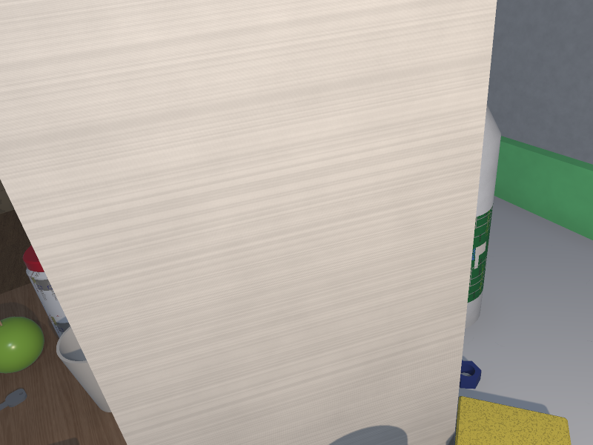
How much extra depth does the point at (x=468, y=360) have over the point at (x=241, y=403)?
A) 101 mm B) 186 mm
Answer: B
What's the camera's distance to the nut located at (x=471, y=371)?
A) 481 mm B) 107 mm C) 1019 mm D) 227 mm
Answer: A
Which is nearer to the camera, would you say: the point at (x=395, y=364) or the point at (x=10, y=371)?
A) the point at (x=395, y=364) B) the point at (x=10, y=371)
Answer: A
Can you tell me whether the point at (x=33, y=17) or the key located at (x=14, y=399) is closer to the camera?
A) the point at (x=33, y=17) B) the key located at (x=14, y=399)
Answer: A
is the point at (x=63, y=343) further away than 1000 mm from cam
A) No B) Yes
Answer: A
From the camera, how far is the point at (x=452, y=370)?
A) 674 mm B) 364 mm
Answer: B
